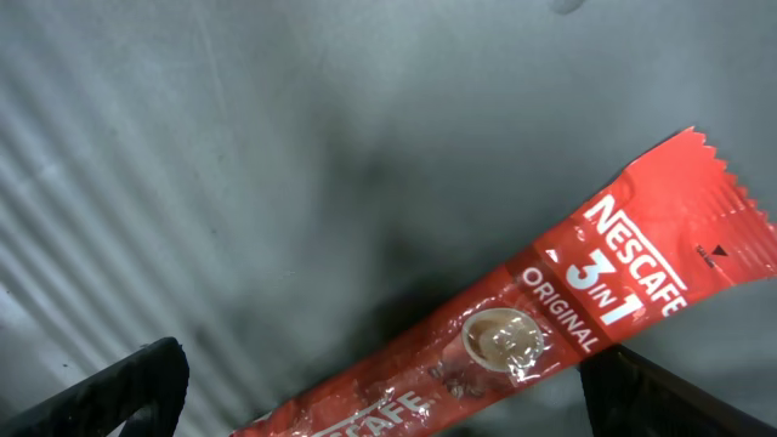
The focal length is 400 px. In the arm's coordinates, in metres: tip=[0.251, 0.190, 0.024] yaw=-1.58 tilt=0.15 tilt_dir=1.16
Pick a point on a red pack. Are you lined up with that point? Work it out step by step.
Red pack: at (668, 240)
Spot straight below the gripper: (386, 359)
Error right in the image ≈ 0.053 m
Error up in the image ≈ 0.036 m
Image right, in the arm's axes = (cos(yaw), sin(yaw)) = (cos(-1.58), sin(-1.58)) = (-0.009, -1.000)
Image up, in the arm's axes = (-sin(yaw), cos(yaw)) = (1.000, -0.009)
Move = error right × image right + error up × image up = 0.053 × (-0.009, -1.000) + 0.036 × (1.000, -0.009) = (0.036, -0.053) m
Target = tip + move = (0.251, 0.190) + (0.036, -0.053) = (0.287, 0.137) m
Length of the move = √(0.036² + (-0.053)²) = 0.064 m
Lined up (within 0.02 m)? 0.064 ≥ 0.02, so no
